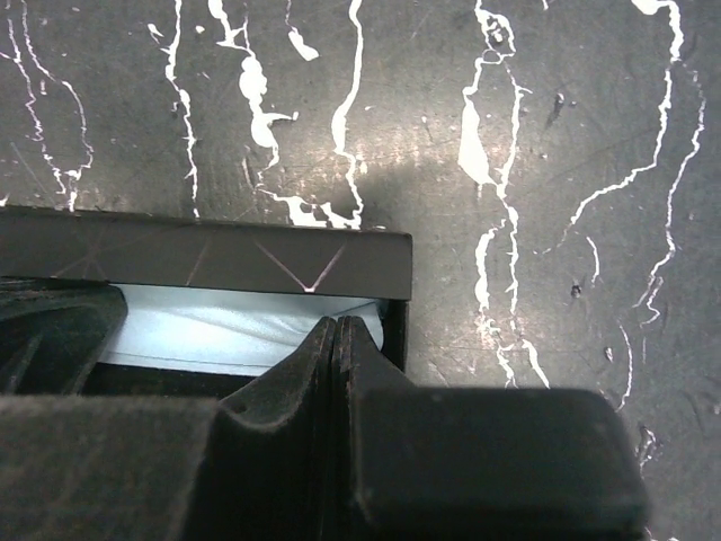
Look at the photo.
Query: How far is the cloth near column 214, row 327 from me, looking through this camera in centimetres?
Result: about 15 cm
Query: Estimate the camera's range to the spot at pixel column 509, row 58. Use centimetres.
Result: about 14 cm
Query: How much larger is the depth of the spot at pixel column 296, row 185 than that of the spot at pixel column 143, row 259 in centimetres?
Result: about 3 cm
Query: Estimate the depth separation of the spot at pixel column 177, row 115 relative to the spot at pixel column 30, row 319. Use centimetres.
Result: about 3 cm
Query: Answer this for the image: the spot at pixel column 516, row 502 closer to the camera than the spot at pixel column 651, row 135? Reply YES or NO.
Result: YES
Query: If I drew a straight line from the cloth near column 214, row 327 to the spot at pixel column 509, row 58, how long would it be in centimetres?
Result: about 13 cm
